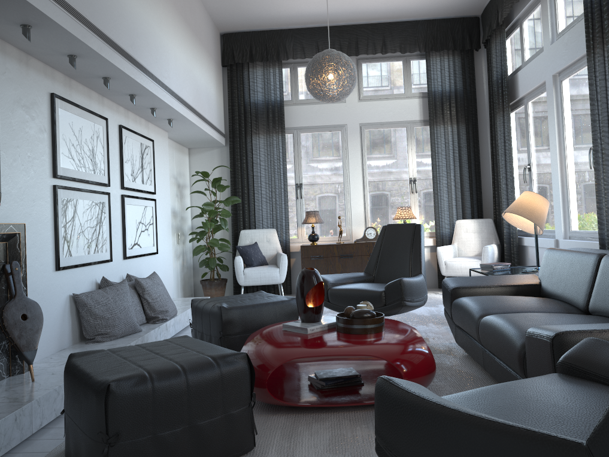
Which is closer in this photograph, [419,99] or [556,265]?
[556,265]

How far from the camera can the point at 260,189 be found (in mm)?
6565

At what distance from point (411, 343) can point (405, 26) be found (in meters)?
5.00

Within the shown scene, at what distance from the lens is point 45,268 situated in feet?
10.2

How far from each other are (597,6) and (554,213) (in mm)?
1885

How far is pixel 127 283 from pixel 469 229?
3.96m

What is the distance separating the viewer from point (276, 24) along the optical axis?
20.9 feet

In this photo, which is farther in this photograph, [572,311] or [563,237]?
[563,237]

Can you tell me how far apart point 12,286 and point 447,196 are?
5001mm

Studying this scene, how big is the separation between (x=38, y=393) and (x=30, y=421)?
0.16 meters

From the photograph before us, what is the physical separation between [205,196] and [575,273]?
186 inches

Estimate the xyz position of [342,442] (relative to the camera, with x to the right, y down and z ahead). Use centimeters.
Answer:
(14, 81, 204)

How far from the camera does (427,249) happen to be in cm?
658

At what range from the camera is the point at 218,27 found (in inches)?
252

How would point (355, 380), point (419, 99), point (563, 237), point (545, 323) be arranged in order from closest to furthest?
point (545, 323), point (355, 380), point (563, 237), point (419, 99)

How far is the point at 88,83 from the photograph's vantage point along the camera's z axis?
3.62 metres

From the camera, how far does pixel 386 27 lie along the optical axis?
6410 millimetres

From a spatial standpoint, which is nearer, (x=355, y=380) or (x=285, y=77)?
(x=355, y=380)

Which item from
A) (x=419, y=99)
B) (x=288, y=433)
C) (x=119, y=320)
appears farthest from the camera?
(x=419, y=99)

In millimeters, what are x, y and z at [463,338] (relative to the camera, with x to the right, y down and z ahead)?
(946, 653, 3180)

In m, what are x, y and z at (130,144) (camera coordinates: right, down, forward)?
(-1.47, -0.71, 4.44)

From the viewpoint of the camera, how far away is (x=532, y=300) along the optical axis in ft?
9.82

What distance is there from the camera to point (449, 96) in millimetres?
6442
